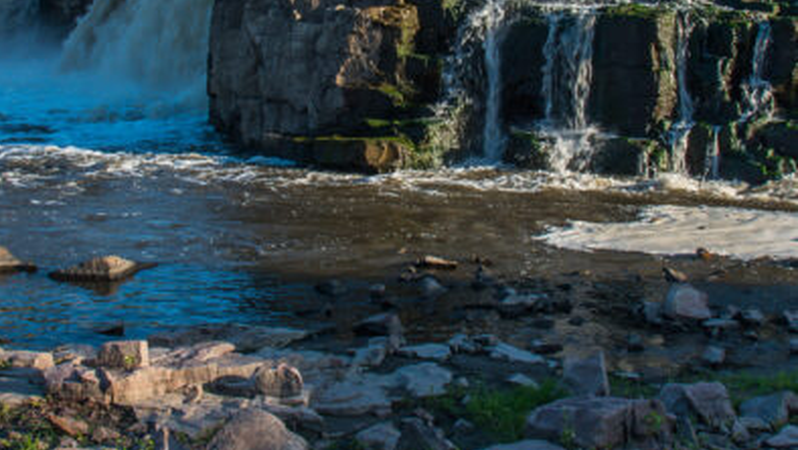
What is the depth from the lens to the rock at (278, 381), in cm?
573.0
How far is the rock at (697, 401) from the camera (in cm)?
509.8
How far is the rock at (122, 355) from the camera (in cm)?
608.2
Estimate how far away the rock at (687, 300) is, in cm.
762.5
